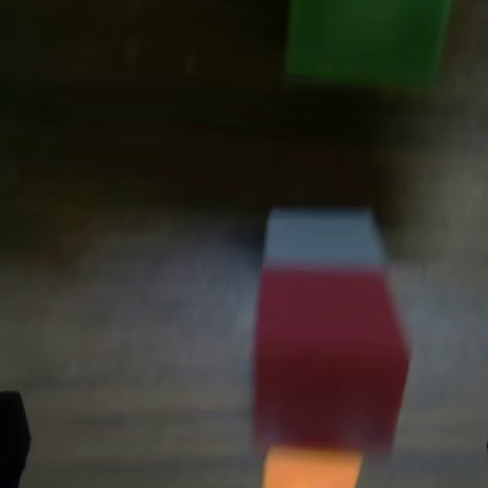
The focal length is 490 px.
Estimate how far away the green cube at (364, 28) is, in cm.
8.1
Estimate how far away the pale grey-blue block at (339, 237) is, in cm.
10.7
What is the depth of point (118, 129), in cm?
11.5
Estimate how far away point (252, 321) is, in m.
0.139
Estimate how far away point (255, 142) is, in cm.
11.5
